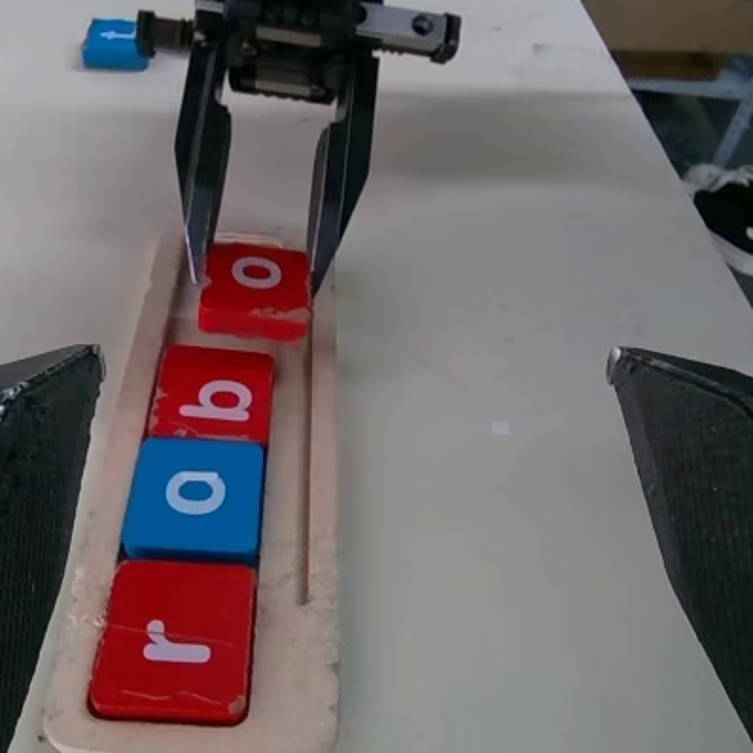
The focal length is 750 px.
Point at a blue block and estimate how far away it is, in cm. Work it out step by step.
Pixel: (195, 509)
Edges: (130, 496), (262, 504)
Size in pixels = sqrt((262 - 130)^2 + (504 - 496)^2) = 132 px
True size: about 3.2 cm
Distance from the camera = focal length * true size / size in pixels = 750 * 3.2 / 132 = 18.2 cm
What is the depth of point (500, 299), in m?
0.251
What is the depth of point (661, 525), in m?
0.090
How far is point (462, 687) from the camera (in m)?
0.159
